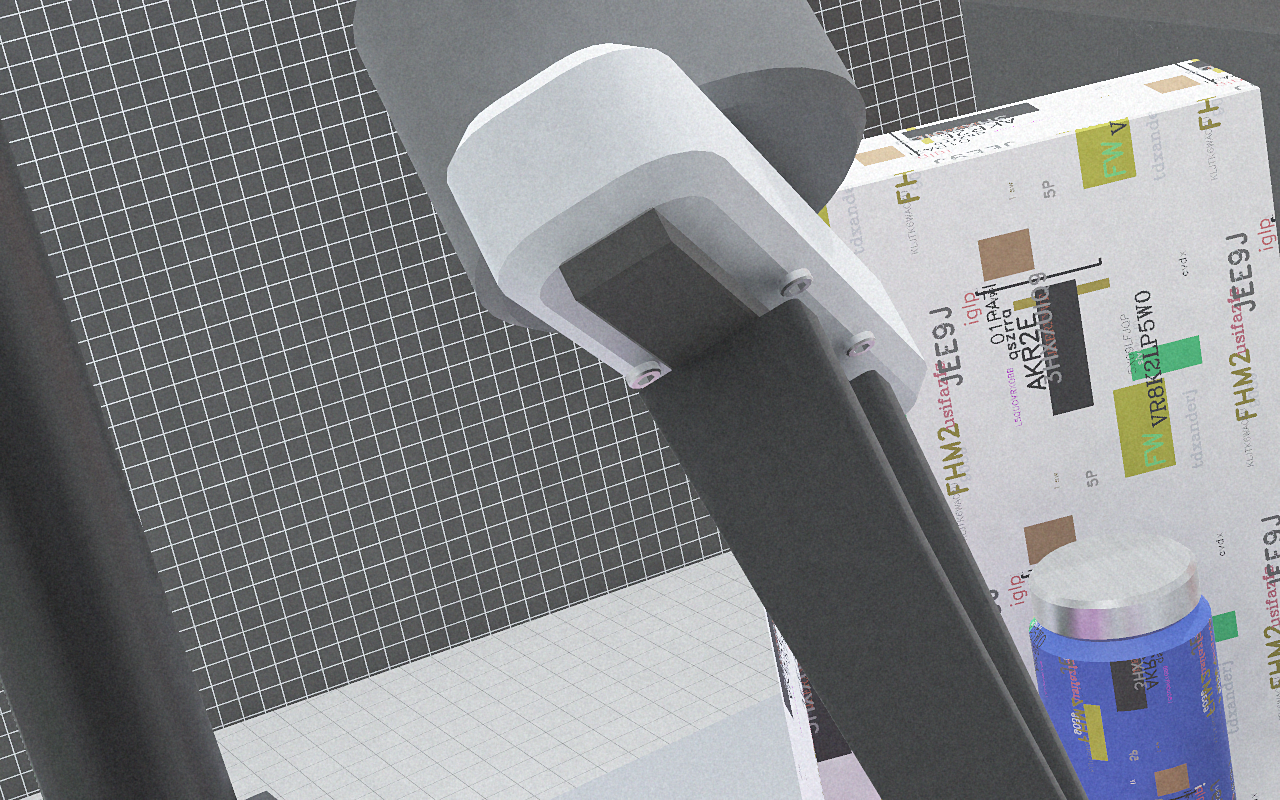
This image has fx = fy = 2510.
deeper of pixel (885, 745) and pixel (1257, 381) = pixel (1257, 381)
depth at the jar at (1131, 668) (millimeters) = 816
d(pixel (885, 745), pixel (577, 519)) (millimeters) = 2911
measured depth of pixel (1044, 793) (millimeters) = 319
lens-to-pixel (127, 89) distance (millimeters) = 2884
pixel (1131, 700) camera distance (millimeters) = 820
distance camera to pixel (902, 326) (millimeters) = 406
lens-to-pixel (577, 519) distance (millimeters) = 3231
